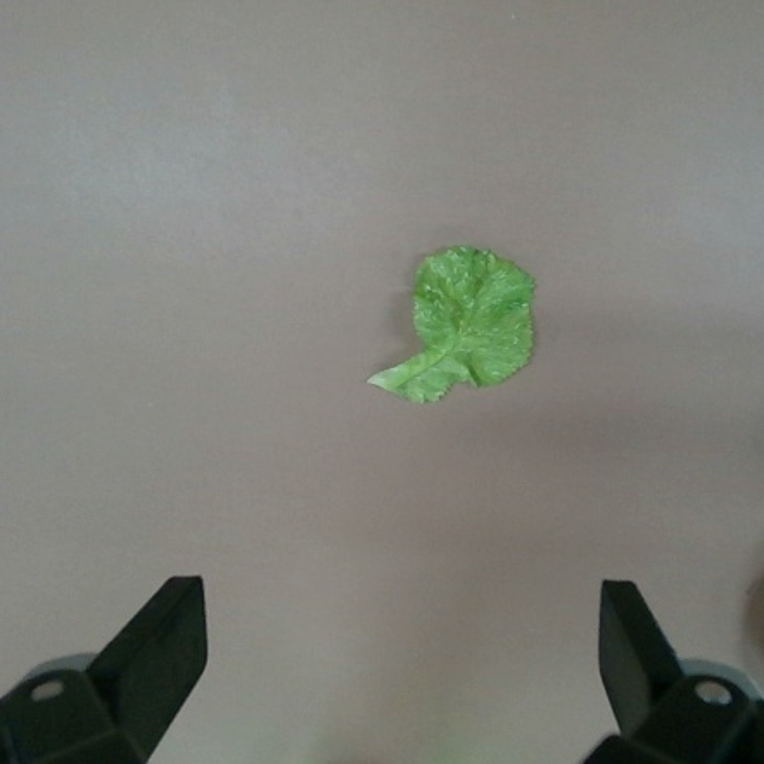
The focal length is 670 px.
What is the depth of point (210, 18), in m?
0.562
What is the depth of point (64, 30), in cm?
55.9
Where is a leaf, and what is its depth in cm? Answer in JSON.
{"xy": [471, 298], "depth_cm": 60.1}
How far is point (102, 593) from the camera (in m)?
0.653
